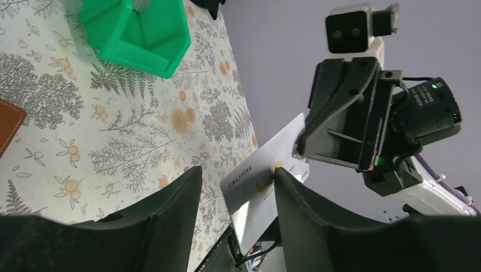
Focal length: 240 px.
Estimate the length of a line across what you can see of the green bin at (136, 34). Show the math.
True size ≈ 13.2 cm
Opposite edges: (87, 39), (190, 39)
Apparent size = 190 - 87 = 103 px
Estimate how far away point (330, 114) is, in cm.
18.9
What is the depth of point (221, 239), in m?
0.473
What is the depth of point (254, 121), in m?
0.819
